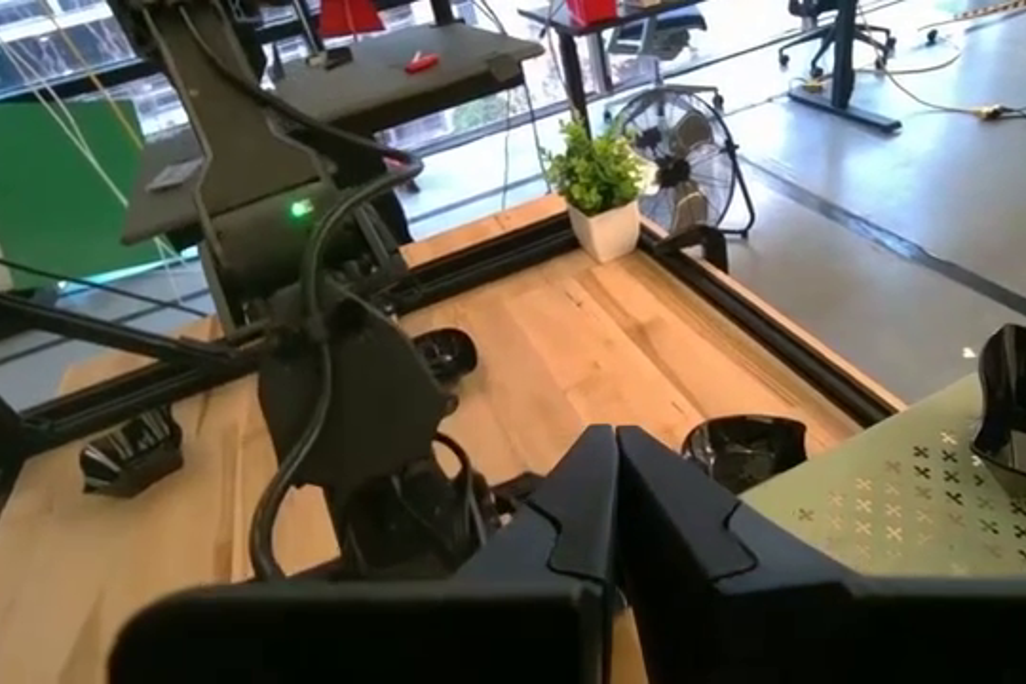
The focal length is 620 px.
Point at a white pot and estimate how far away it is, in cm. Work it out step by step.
Location: (608, 230)
Opposite edges: (576, 235), (639, 230)
Apparent size = √((639 − 576)² + (235 − 230)²) = 63 px
True size ≈ 7.5 cm
Distance from the camera = focal length × true size / apparent size = 620 × 7.5 / 63 = 73.8 cm
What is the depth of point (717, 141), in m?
2.303
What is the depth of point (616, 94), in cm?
351.6
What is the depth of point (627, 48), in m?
3.234
